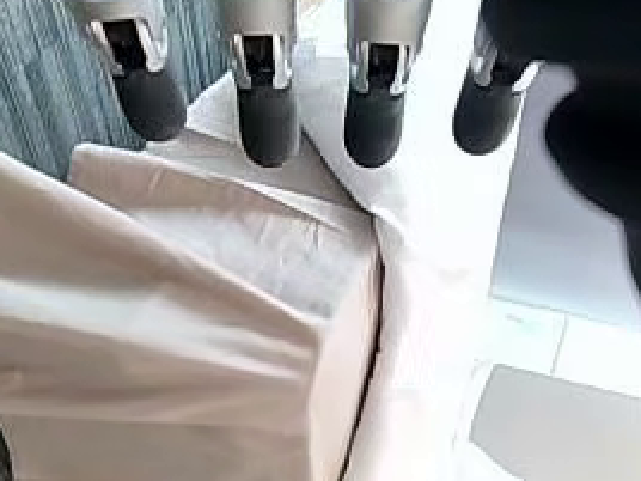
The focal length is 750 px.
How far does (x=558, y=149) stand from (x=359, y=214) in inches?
25.30

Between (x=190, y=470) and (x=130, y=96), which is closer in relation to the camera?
(x=130, y=96)

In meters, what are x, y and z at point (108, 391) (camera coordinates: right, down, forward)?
(-0.173, 0.125, 0.621)

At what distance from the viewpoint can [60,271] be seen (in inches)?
25.45

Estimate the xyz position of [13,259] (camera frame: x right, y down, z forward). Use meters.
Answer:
(-0.257, 0.018, 0.655)

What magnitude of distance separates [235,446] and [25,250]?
0.796ft

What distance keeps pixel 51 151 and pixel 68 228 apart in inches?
17.58

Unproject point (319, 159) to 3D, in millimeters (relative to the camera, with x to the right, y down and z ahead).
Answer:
(0, -83, 797)

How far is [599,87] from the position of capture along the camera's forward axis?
0.228ft

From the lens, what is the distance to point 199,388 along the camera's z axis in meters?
0.608

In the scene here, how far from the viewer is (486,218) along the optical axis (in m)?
0.851

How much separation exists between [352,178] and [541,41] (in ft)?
2.213

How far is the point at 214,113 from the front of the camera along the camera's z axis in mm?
846

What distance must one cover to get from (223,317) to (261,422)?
93mm

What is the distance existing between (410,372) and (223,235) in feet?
0.711

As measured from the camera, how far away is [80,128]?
110.3 centimetres

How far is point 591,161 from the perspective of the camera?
7.4 centimetres

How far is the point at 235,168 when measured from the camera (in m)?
0.756

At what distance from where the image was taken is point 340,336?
638 mm
